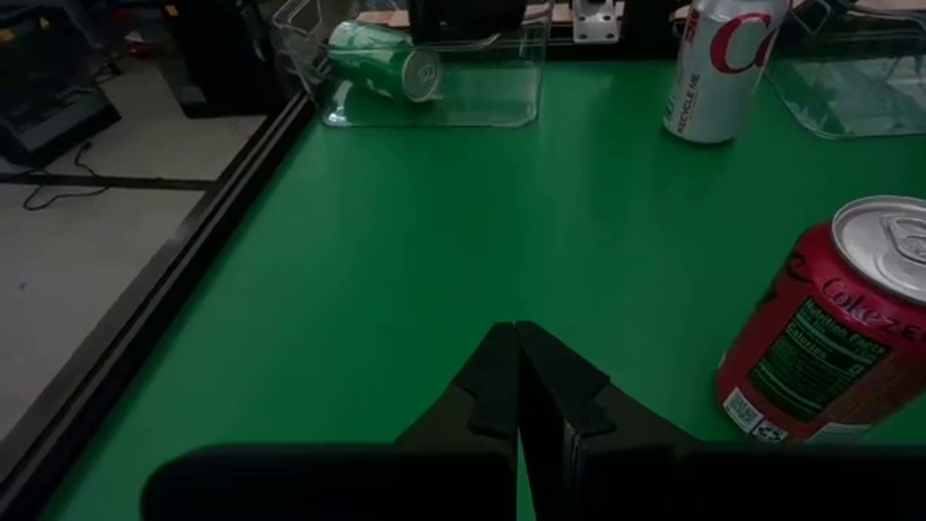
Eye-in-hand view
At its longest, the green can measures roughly 120 mm.
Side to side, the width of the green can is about 63 mm.
